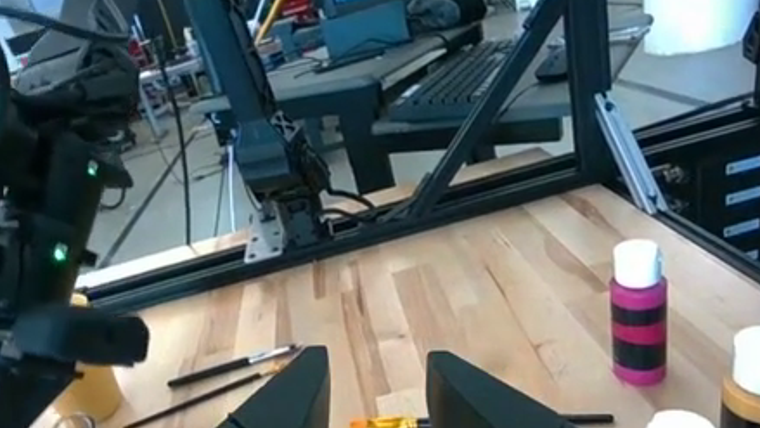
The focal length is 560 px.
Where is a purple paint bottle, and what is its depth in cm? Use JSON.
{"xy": [639, 286], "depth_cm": 38.9}
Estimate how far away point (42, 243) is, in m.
0.32
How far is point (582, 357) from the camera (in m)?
0.45
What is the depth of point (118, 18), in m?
0.40
